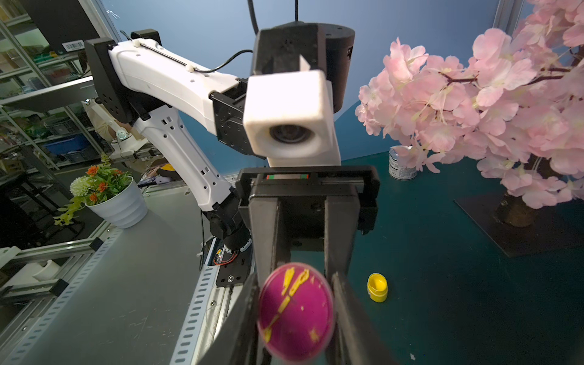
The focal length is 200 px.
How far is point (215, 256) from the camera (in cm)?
50.7
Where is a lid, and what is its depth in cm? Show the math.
Position in the image: (295, 311)
Opposite edges: (258, 312), (333, 312)
Apparent size = 333 - 258 = 75 px
Physical size ≈ 2.9 cm
Distance from the camera = focal length · physical size / apparent size = 200 · 2.9 / 75 = 7.7 cm
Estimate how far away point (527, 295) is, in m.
0.324
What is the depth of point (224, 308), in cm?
40.7
